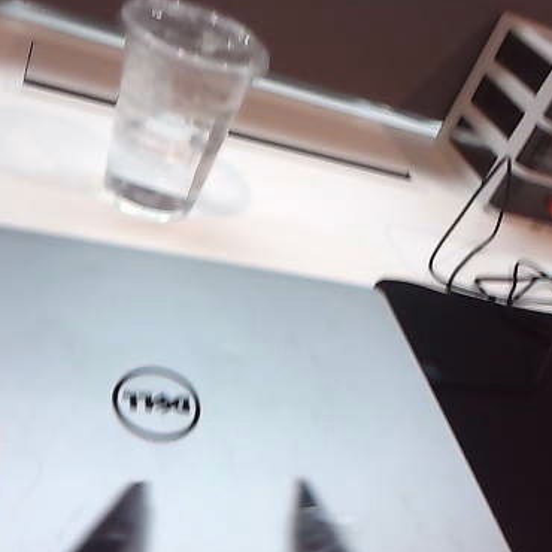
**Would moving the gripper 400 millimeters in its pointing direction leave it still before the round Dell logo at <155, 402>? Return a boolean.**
false

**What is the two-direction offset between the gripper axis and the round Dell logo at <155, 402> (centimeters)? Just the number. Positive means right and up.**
(-5.1, -13.3)

